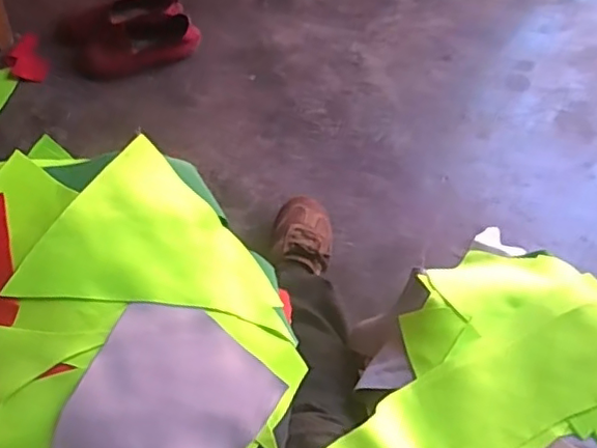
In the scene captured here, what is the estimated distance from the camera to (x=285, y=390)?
0.437 metres

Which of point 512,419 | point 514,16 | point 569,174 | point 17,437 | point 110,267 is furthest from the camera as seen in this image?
point 514,16

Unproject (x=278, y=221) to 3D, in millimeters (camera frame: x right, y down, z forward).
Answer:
(-36, -4, 968)

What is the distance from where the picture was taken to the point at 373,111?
1169 mm

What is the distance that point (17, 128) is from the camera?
1.026m

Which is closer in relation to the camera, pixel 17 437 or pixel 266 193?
pixel 17 437

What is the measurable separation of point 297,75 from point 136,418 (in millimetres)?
898

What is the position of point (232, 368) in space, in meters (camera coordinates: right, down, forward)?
(-0.046, 0.100, 0.418)

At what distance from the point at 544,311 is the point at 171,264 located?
1.285 ft

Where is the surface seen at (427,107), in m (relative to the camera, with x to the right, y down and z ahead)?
(0.223, -0.211, 1.194)

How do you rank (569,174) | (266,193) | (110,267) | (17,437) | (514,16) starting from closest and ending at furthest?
(17,437) < (110,267) < (266,193) < (569,174) < (514,16)

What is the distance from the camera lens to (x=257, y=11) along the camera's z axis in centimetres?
123.4

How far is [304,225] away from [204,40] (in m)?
0.463

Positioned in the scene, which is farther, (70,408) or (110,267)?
(110,267)

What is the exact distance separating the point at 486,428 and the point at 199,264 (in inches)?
12.39

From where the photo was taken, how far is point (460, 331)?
62.0 cm

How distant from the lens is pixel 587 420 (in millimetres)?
613

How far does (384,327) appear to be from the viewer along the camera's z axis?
70.6 centimetres

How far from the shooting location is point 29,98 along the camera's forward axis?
105.7 centimetres

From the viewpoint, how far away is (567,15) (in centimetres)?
137.1

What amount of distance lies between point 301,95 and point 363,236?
295mm

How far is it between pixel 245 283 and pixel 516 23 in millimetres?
1078
